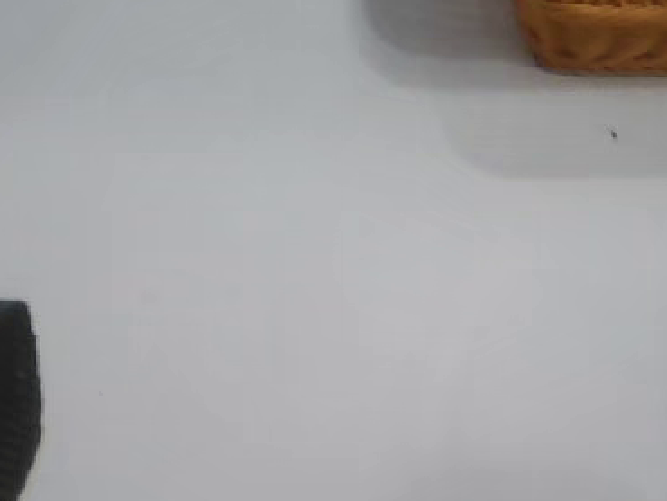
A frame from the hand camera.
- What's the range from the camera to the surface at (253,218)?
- Approximately 0.43 m.
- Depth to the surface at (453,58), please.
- Approximately 0.48 m.
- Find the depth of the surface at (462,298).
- Approximately 0.40 m.
